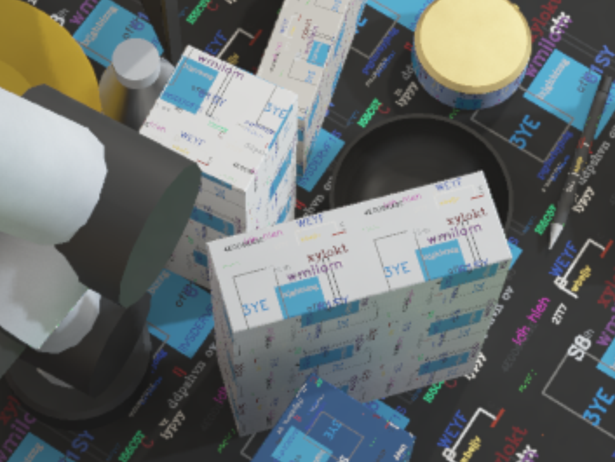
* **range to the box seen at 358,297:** 40.7 in
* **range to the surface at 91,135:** 33.0 in
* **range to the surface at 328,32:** 49.0 in
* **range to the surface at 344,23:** 49.8 in
